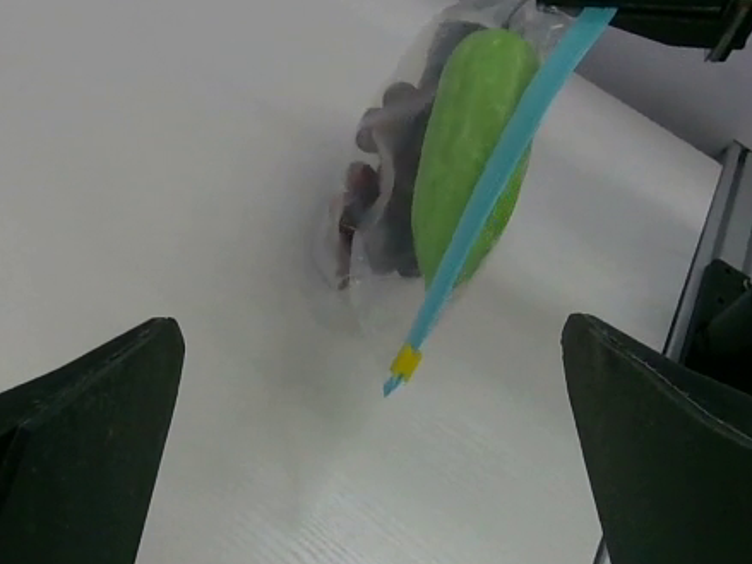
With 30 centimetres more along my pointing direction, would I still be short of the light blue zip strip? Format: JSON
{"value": false}
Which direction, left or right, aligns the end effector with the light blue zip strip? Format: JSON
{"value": "right"}
